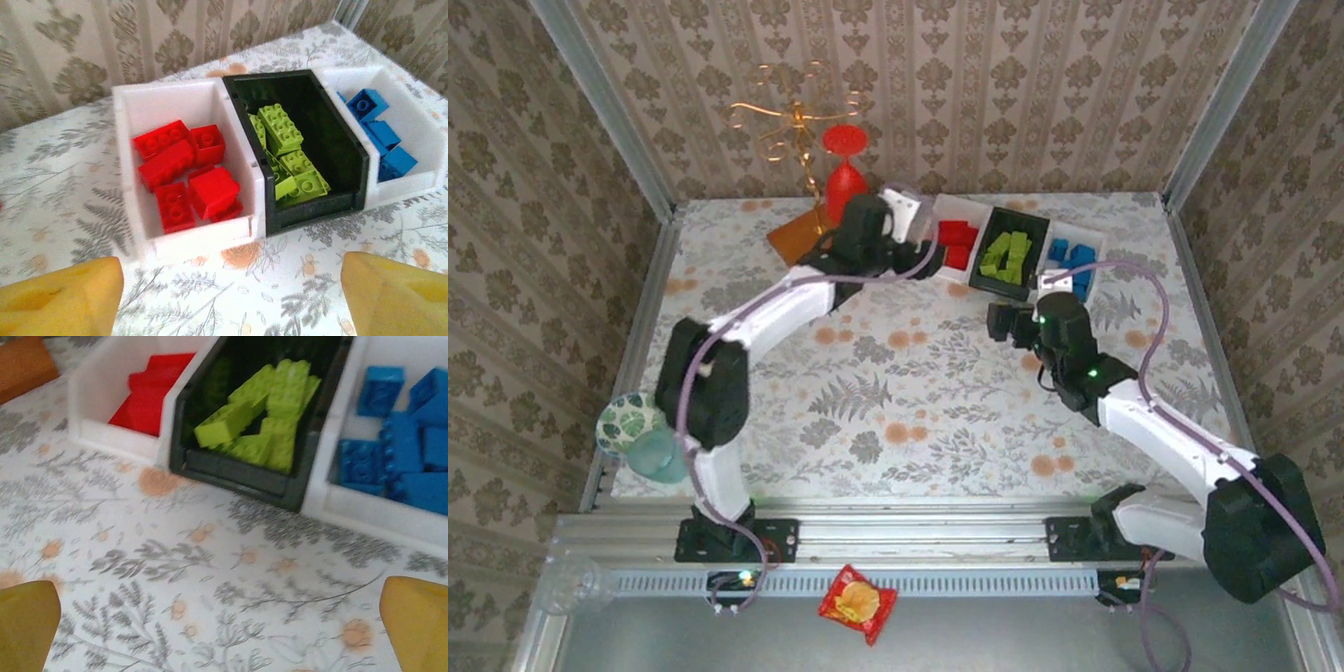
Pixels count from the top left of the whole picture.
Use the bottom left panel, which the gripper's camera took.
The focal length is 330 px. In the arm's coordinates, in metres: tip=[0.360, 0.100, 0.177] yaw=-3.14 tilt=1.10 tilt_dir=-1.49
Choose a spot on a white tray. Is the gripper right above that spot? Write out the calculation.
White tray: at (105, 406)
Spot straight below the gripper: (256, 665)
Error right in the image ≈ -0.141 m
Error up in the image ≈ 0.245 m
Image right, in the arm's axes = (cos(yaw), sin(yaw)) = (cos(-3.14), sin(-3.14)) = (-1.000, -0.002)
Image up, in the arm's axes = (-sin(yaw), cos(yaw)) = (0.002, -1.000)
Move = error right × image right + error up × image up = -0.141 × (-1.000, -0.002) + 0.245 × (0.002, -1.000) = (0.141, -0.245) m
New position = tip + move = (0.360, 0.100) + (0.141, -0.245) = (0.501, -0.145) m
Length of the move = √(0.141² + (-0.245)²) = 0.283 m
Lined up (within 0.02 m)? 0.283 ≥ 0.02, so no
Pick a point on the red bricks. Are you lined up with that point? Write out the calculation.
Red bricks: at (151, 398)
Spot straight below the gripper: (256, 665)
Error right in the image ≈ -0.085 m
Error up in the image ≈ 0.236 m
Image right, in the arm's axes = (cos(yaw), sin(yaw)) = (cos(-3.14), sin(-3.14)) = (-1.000, -0.002)
Image up, in the arm's axes = (-sin(yaw), cos(yaw)) = (0.002, -1.000)
Move = error right × image right + error up × image up = -0.085 × (-1.000, -0.002) + 0.236 × (0.002, -1.000) = (0.085, -0.236) m
New position = tip + move = (0.360, 0.100) + (0.085, -0.236) = (0.445, -0.136) m
Length of the move = √(0.085² + (-0.236)²) = 0.251 m
Lined up (within 0.02 m)? 0.251 ≥ 0.02, so no
